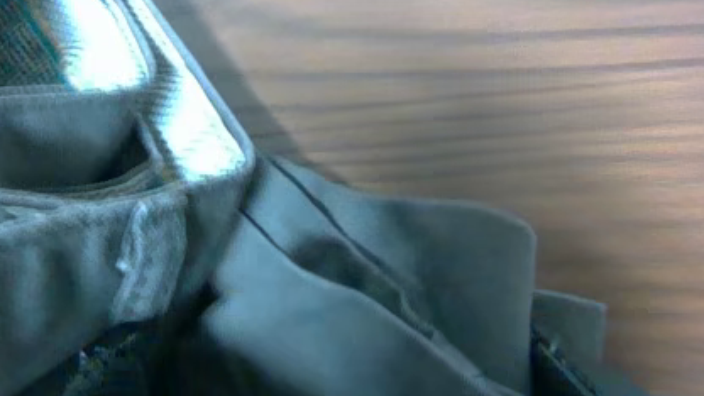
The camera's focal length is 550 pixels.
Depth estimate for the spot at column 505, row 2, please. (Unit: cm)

17.4 centimetres.

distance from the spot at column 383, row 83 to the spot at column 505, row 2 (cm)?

4.9 centimetres.

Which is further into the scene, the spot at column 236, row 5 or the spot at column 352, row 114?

The spot at column 236, row 5.

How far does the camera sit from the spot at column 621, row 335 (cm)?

11.9 centimetres.

